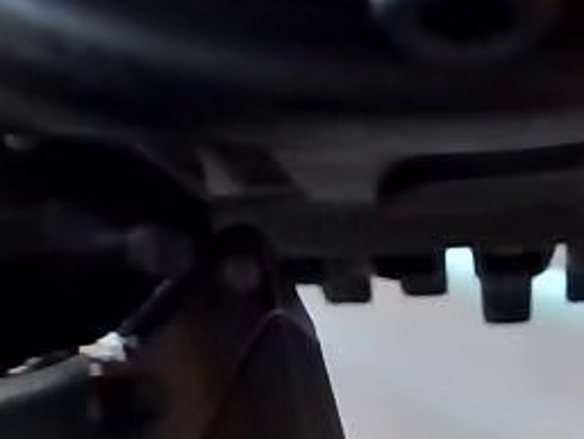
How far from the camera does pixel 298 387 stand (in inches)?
2.75

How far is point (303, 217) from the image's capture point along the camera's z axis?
3.02 inches

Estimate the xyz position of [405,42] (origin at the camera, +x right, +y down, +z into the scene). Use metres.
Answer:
(0.009, -0.013, 0.054)

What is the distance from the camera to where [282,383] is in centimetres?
6.8

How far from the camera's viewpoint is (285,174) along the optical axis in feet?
0.226

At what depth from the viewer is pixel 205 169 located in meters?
0.069

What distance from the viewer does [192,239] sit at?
6.8 centimetres

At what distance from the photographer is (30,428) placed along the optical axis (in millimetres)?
56

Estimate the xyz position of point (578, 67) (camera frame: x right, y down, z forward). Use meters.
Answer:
(0.023, -0.012, 0.056)

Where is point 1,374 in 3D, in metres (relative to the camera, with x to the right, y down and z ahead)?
(-0.026, 0.014, 0.064)

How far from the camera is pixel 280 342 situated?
0.069 m

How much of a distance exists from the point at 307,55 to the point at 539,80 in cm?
1.9

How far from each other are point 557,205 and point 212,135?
0.125 feet

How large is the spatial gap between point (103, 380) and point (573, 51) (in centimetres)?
4.6

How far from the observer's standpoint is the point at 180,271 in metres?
0.067
